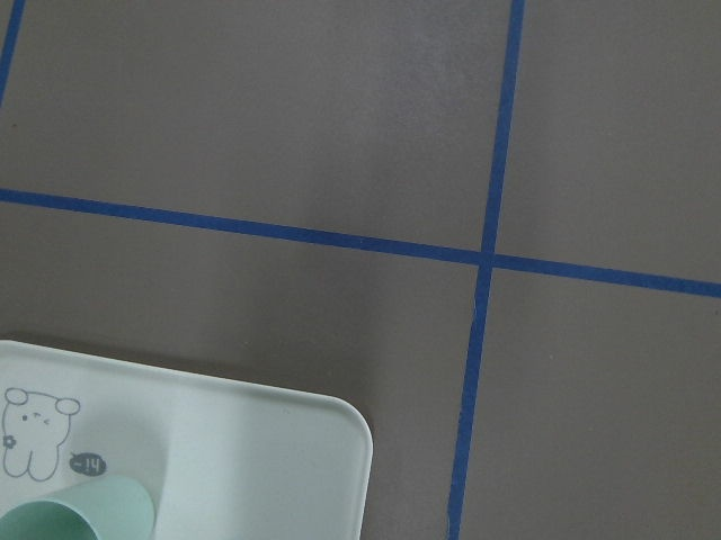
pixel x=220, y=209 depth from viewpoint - 39.8 centimeters
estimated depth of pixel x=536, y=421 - 36.8 centimeters
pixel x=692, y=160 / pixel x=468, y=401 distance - 24.0 centimeters
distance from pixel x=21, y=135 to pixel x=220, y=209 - 17.6 centimeters
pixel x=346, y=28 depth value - 40.5 centimeters
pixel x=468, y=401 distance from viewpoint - 37.3 centimeters
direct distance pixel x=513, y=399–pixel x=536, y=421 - 2.2 centimeters
